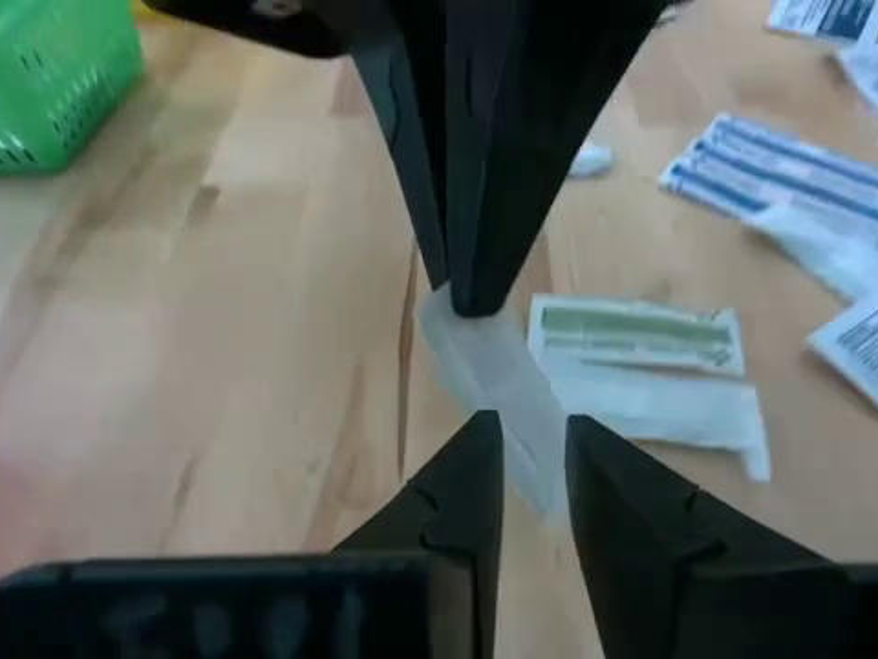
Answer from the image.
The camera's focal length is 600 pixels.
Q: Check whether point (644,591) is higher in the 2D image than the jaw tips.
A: No.
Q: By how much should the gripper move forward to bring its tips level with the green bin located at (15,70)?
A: Roughly 13 cm.
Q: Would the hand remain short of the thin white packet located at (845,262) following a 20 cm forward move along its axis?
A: no
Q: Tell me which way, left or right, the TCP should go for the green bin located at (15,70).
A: Left, judging by the image.
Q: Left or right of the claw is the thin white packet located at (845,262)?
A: The thin white packet located at (845,262)? right.
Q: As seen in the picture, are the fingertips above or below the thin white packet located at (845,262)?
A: The fingertips appear below the thin white packet located at (845,262) in the picture.
